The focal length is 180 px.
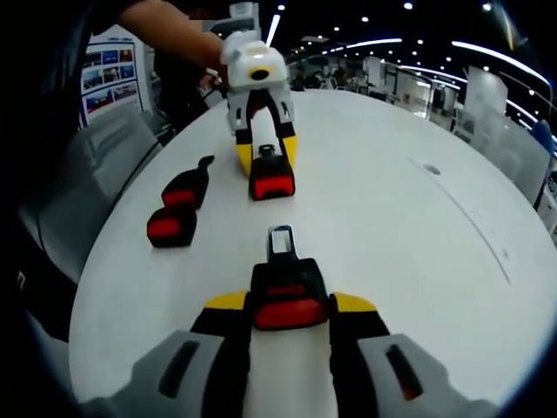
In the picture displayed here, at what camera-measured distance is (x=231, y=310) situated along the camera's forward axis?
8.2 centimetres

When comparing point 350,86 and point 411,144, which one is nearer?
point 411,144

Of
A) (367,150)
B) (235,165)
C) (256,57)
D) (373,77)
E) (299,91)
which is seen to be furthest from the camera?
(373,77)

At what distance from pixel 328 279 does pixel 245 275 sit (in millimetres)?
68

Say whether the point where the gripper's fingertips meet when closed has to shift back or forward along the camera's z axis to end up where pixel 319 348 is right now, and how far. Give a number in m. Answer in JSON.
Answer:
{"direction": "back", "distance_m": 0.026}

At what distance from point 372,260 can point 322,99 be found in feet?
3.087

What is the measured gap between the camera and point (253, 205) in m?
0.210

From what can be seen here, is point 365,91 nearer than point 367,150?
No

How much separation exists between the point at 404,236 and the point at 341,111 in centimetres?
59.1

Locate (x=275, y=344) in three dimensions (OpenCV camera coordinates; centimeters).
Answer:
(-0.6, 8.9, 10.4)

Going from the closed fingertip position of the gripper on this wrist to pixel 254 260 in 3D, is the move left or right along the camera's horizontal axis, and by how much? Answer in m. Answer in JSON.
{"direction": "left", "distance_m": 0.030}

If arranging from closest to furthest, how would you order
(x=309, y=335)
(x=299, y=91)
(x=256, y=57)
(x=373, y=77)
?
(x=309, y=335), (x=256, y=57), (x=299, y=91), (x=373, y=77)

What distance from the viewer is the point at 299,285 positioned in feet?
0.358

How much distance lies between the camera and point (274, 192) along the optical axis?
207mm

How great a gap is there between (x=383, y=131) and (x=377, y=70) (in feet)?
20.006

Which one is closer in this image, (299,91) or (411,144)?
(411,144)

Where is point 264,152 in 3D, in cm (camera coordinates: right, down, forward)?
(-3.5, -10.4, 30.0)

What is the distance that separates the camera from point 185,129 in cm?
54.3

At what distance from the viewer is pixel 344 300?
0.310 feet

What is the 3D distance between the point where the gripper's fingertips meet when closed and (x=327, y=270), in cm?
4.1

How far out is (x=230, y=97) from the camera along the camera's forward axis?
0.210 meters

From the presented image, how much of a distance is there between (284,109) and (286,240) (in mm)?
184

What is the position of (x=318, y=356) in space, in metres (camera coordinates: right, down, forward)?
(0.023, 0.095, 0.095)

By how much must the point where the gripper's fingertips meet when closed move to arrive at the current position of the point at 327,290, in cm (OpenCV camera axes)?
(3.0, -0.3, 0.7)

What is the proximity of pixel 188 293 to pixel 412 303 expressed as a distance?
190 millimetres

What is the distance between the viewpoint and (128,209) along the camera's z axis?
0.729 ft

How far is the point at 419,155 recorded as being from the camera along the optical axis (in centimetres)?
31.9
